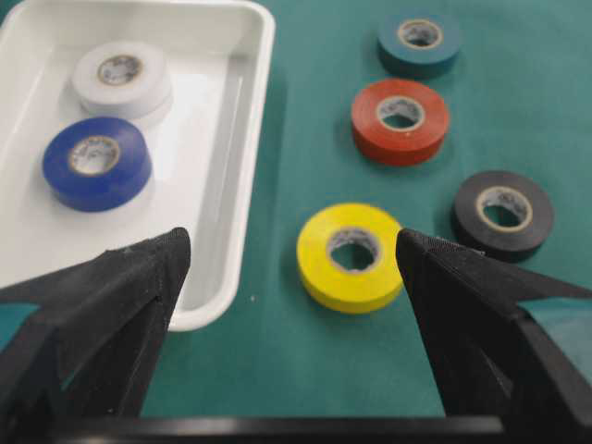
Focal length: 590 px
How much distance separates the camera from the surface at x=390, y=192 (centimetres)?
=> roughly 43.9 cm
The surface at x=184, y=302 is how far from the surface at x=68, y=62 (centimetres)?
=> roughly 26.4 cm
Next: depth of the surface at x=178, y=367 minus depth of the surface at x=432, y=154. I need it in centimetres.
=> roughly -8.7 cm
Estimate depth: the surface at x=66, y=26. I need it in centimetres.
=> roughly 51.5 cm
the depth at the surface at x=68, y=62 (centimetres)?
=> roughly 52.0 cm
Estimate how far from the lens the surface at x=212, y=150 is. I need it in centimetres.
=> roughly 46.3 cm
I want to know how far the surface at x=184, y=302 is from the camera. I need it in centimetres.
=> roughly 39.2 cm
